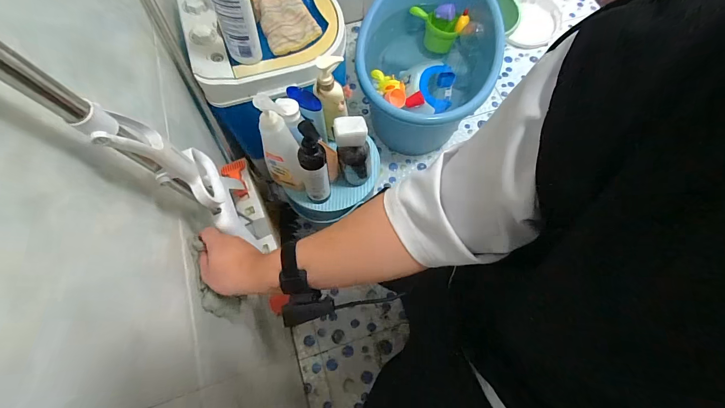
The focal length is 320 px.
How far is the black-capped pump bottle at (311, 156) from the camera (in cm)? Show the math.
Edge pixels: (303, 119), (322, 202)
Physical size ≈ 17.5 cm
Size in the image = √((322 - 303)² + (202 - 119)²) = 85 px
Depth = focal length · physical size / size in the image = 320 · 17.5 / 85 = 65.9 cm
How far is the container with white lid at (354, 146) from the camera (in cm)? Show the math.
Edge pixels: (349, 116), (357, 186)
Physical size ≈ 15.3 cm
Size in the image = √((357 - 349)² + (186 - 116)²) = 70 px
Depth = focal length · physical size / size in the image = 320 · 15.3 / 70 = 69.9 cm
